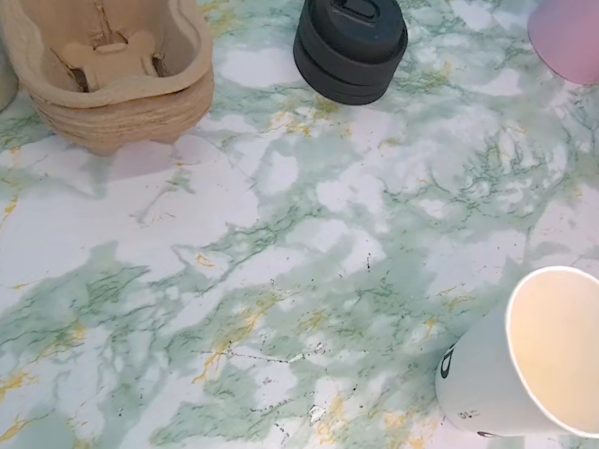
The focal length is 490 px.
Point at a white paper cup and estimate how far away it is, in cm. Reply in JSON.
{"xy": [546, 366], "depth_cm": 33.2}
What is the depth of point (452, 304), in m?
0.38
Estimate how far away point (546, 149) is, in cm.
47.3
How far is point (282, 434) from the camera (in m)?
0.30
